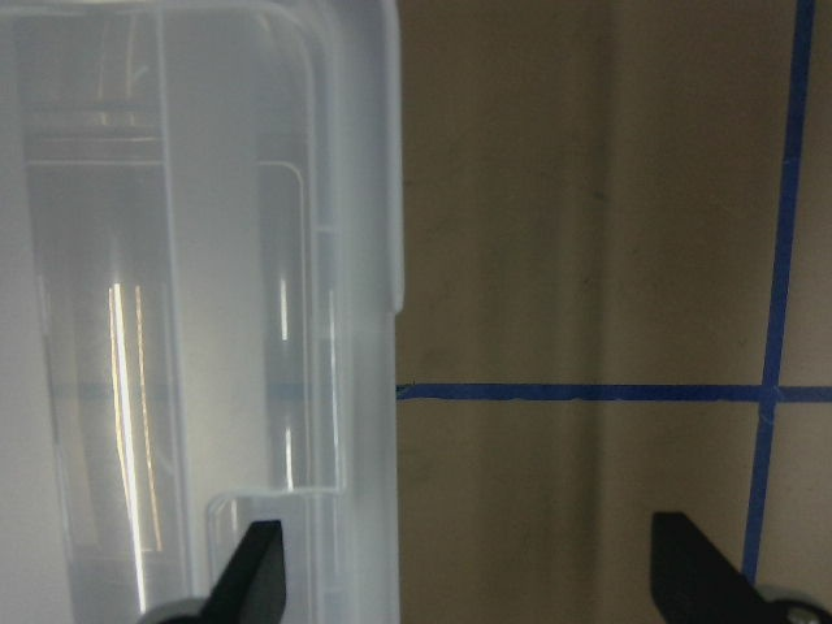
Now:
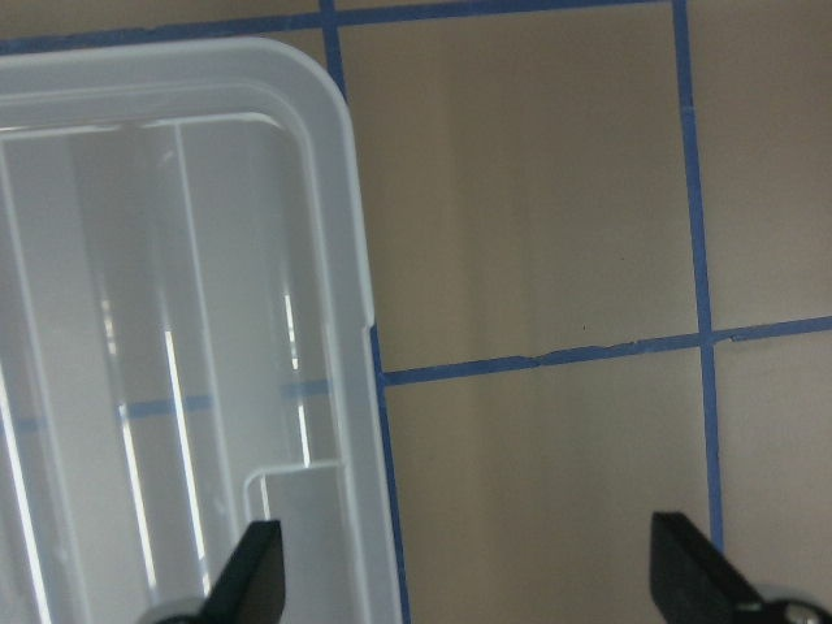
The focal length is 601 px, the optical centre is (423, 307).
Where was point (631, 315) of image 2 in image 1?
out of view
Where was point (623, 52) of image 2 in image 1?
out of view
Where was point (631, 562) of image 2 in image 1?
out of view
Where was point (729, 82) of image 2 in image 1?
out of view
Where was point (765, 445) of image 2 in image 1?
out of view
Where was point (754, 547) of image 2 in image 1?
out of view
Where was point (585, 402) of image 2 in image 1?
out of view
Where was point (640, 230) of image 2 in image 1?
out of view
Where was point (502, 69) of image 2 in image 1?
out of view
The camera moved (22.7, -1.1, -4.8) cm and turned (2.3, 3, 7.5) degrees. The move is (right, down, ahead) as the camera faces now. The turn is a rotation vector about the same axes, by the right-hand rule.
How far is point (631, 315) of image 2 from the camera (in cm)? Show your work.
Match in image 1: out of view, so can't triangulate
Depth by eye ≈ 42.6 cm
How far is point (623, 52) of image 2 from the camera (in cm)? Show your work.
Match in image 1: out of view, so can't triangulate
Depth by eye ≈ 40.5 cm
